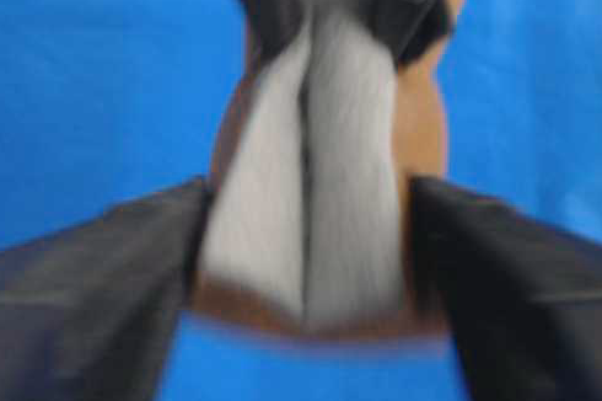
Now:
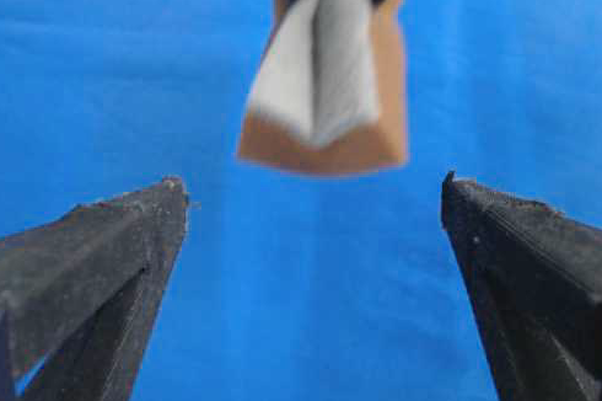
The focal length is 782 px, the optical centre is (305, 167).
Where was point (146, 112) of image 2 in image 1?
[112, 81]
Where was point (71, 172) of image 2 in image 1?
[22, 167]
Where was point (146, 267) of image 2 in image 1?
on the gripper
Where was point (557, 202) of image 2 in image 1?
out of view
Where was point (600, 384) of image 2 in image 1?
on the gripper
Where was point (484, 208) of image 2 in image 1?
on the gripper
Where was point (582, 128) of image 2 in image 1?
out of view
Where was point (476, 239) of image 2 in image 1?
on the gripper
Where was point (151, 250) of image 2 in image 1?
on the gripper
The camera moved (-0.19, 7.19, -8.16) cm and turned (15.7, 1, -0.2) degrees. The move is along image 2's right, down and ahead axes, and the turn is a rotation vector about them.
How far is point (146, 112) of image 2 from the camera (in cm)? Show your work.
Match in image 1: (112, 81)
Lens distortion: small
Corrected for the turn = (112, 81) rotated by (-15.7, -1, 0.2) degrees = (96, 296)
Shift in y = 296 - 112 = 184 px
Pixels from centre = 296 - 167 = 129 px
Depth = (focal length · move down - pixels from centre · move ahead) / shift = (782 · 7.19 - 129 · (-8.16)) / 184 = (5622.58 - (-1052.64)) / 184 = 6675.22 / 184 = 36.3 cm
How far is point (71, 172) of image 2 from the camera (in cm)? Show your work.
Match in image 1: (22, 167)
Lens distortion: small
Corrected for the turn = (22, 167) rotated by (-15.7, -1, 0.2) degrees = (-5, 386)
Shift in y = 386 - 172 = 214 px
Pixels from centre = 386 - 167 = 219 px
Depth = (focal length · move down - pixels from centre · move ahead) / shift = (782 · 7.19 - 219 · (-8.16)) / 214 = (5622.58 - (-1787.04)) / 214 = 7409.62 / 214 = 34.6 cm
